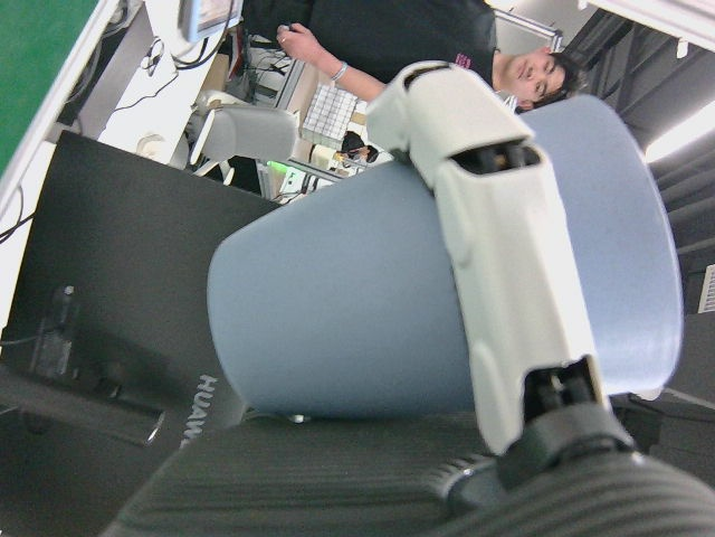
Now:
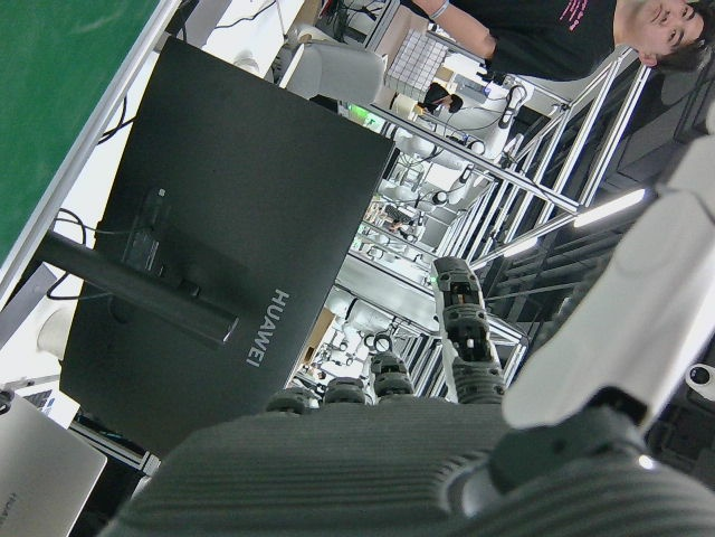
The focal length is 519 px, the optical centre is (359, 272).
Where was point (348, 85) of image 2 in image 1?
[263, 143]
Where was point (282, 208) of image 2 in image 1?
[197, 292]
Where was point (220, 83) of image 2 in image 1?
[119, 173]
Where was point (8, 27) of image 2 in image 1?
out of view
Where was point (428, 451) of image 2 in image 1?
on the gripper
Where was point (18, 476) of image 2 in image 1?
out of view
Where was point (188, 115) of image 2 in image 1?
[88, 209]
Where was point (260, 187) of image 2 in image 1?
[173, 273]
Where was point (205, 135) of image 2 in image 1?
[108, 227]
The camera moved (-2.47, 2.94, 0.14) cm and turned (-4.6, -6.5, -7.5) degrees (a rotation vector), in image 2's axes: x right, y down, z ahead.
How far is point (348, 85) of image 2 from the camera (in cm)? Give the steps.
Same point in image 1: (263, 143)
Lens distortion: small
Without the rotation = (263, 143) rotated by (4.6, 6.5, 7.5) degrees = (342, 92)
Parallax in y = 92 - 85 = 7 px, too small to triangulate
Depth by eye ~ 207.2 cm
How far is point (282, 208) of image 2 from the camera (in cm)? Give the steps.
Same point in image 1: (197, 292)
Lens distortion: small
Without the rotation = (197, 292) rotated by (4.6, 6.5, 7.5) degrees = (261, 233)
Parallax in y = 233 - 208 = 25 px
Pixels from centre = 233 - 272 = -39 px
Depth = (focal length * move down - pixels from centre * move ahead) / parallax = (519 * 2.94 - (-39) * 0.14) / 25 = (1525.86 - (-5.46)) / 25 = 1531.32 / 25 = 61.3 cm
